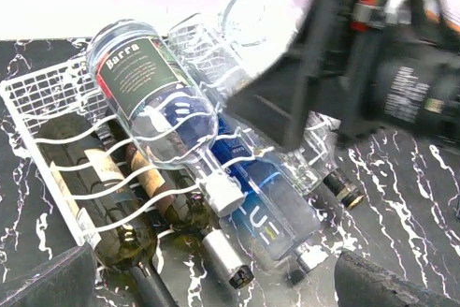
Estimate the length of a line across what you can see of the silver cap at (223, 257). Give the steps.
Actual size ~ 7.2 cm
Edges: (207, 236), (245, 285)
Size in pixels = sqrt((245 - 207)**2 + (285 - 236)**2) = 62 px
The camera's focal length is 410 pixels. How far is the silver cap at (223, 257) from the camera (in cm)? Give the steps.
Depth = focal length * actual size / size in pixels = 410 * 7.2 / 62 = 47.6 cm
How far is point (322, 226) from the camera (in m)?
0.563
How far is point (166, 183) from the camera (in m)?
0.481
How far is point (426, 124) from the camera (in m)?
0.239
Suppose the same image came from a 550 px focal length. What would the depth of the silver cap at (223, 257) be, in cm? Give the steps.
Depth = focal length * actual size / size in pixels = 550 * 7.2 / 62 = 63.9 cm
